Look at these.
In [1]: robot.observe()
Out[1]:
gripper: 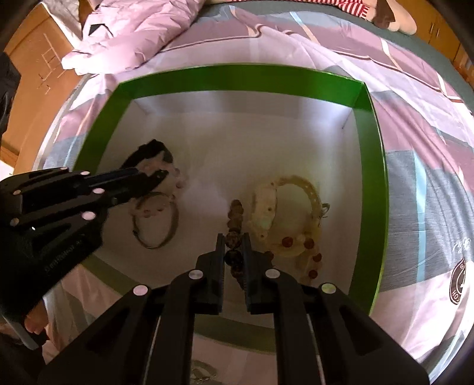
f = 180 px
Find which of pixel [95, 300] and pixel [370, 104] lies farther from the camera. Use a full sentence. Out of pixel [95, 300] and pixel [370, 104], the one further from the camera is pixel [95, 300].
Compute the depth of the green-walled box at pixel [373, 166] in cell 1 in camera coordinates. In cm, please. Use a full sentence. The green-walled box at pixel [373, 166] in cell 1 lies at roughly 10.1 centimeters from the camera.
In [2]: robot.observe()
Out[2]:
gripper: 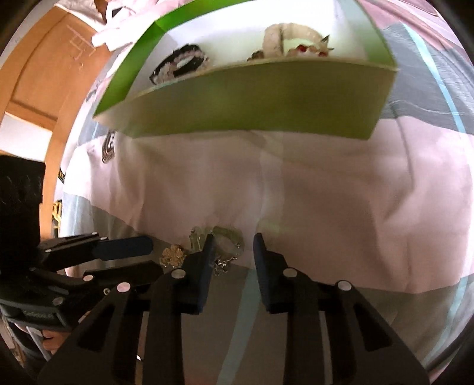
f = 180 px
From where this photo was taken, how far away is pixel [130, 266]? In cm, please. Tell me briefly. The scene depth at pixel [130, 266] is 9.8 centimeters.
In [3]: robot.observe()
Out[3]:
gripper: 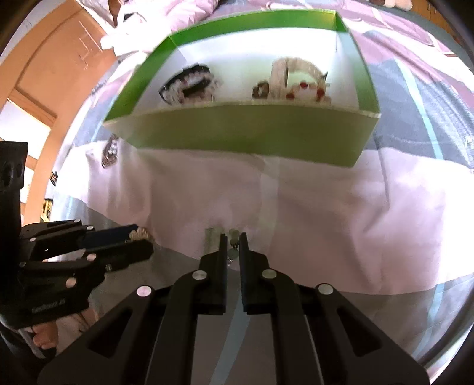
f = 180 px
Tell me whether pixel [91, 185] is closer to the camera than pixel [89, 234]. no
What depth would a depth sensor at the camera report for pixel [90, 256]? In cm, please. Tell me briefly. Pixel [90, 256] appears at a camera distance of 8.5 centimeters.
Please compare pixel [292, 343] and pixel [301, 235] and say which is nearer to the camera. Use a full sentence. When pixel [292, 343] and pixel [301, 235] are compared by distance to the camera, the closer is pixel [292, 343].
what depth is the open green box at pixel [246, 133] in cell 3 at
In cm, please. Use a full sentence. The scene depth at the open green box at pixel [246, 133] in cell 3 is 13.8 centimeters.
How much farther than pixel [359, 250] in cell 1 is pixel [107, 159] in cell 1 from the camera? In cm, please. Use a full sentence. The camera's distance to pixel [107, 159] in cell 1 is greater than its distance to pixel [359, 250] in cell 1 by 8.4 centimeters.
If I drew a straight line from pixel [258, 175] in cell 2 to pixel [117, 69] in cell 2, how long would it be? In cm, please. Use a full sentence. The distance separating pixel [258, 175] in cell 2 and pixel [117, 69] in cell 2 is roughly 23.3 centimeters.
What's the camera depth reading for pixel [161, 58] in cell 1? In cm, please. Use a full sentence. Pixel [161, 58] in cell 1 has a depth from the camera of 30.2 centimeters.
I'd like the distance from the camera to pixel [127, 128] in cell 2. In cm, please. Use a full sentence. The estimated depth of pixel [127, 128] in cell 2 from the camera is 18.3 centimeters.
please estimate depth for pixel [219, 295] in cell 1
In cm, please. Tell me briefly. Pixel [219, 295] in cell 1 is at a depth of 6.6 centimeters.
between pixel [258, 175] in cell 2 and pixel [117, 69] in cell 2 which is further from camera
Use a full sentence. Seen from the camera, of pixel [258, 175] in cell 2 and pixel [117, 69] in cell 2 the further one is pixel [117, 69] in cell 2.
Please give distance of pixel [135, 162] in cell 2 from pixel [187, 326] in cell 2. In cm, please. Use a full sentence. The segment joining pixel [135, 162] in cell 2 and pixel [187, 326] in cell 2 has a length of 19.7 centimeters.
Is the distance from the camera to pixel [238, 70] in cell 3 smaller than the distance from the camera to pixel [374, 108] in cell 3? no
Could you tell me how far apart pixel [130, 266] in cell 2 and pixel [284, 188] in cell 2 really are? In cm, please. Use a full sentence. Pixel [284, 188] in cell 2 lies at a distance from pixel [130, 266] in cell 2 of about 11.8 centimeters.
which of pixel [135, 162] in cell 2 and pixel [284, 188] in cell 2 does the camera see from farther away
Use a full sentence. Between pixel [135, 162] in cell 2 and pixel [284, 188] in cell 2, the more distant from the lens is pixel [135, 162] in cell 2.
